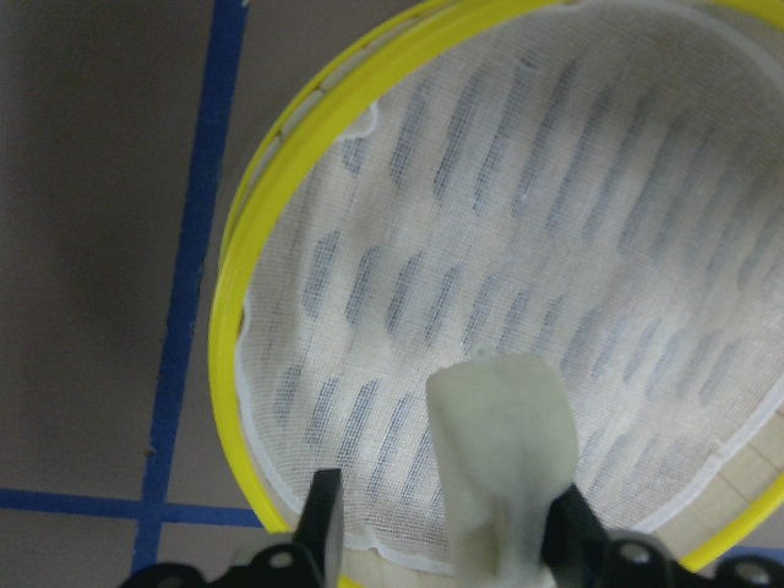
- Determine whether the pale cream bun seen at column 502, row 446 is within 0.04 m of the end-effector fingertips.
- yes
